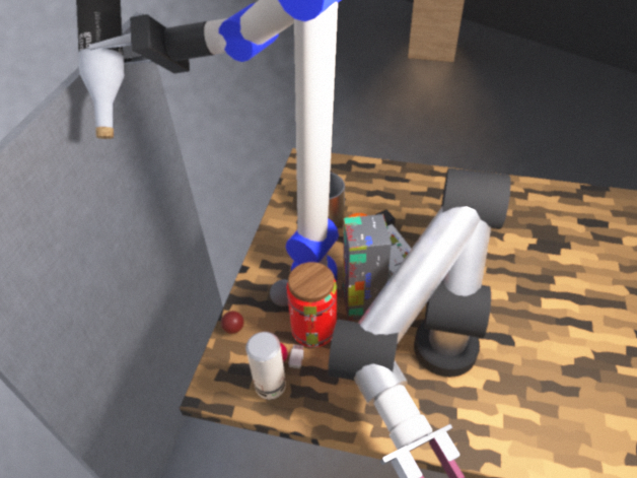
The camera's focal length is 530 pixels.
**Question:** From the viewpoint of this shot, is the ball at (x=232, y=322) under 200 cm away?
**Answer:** Yes

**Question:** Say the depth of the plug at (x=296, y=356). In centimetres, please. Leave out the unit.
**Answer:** 95.4

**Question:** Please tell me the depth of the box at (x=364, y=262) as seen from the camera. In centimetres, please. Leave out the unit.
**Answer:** 89.2

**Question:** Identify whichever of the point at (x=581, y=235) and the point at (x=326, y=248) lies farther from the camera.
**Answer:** point at (x=581, y=235)

